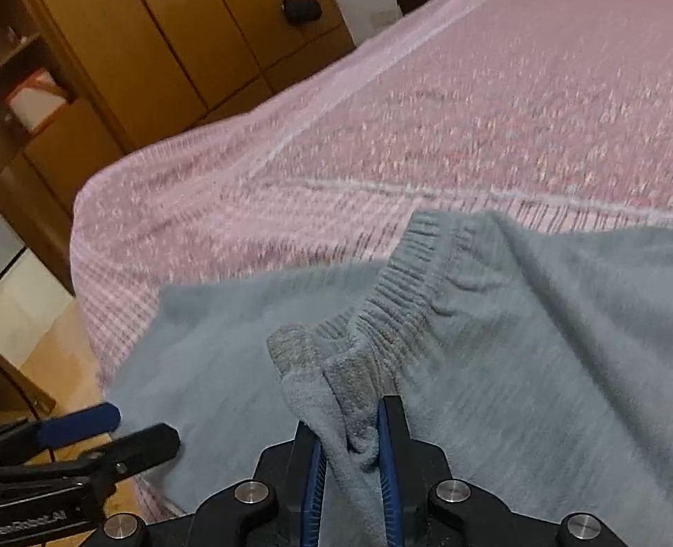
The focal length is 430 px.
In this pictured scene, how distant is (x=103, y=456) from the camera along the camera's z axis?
0.155 metres

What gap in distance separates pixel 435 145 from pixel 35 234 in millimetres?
2001

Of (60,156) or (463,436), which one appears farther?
(60,156)

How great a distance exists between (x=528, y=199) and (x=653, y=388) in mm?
159

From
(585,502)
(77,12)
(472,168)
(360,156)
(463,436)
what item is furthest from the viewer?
(77,12)

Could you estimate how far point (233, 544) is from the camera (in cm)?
6.0

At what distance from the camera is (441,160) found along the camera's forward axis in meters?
0.324

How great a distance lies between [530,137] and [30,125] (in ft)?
6.008

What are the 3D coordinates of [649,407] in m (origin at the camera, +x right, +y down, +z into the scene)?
(0.105, 0.044, 0.111)

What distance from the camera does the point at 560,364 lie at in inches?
5.44

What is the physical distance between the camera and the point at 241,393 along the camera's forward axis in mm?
216

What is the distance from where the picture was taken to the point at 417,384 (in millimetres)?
150

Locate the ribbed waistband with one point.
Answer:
(394,311)

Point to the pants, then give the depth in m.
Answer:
(631, 388), 0.118 m

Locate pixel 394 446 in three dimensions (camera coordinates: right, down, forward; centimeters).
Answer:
(1.3, 3.9, 9.1)

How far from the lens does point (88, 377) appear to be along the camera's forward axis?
139.1 centimetres

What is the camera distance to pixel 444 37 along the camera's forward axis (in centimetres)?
62.2

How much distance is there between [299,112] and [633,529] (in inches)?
23.16

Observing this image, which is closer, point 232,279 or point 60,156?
point 232,279
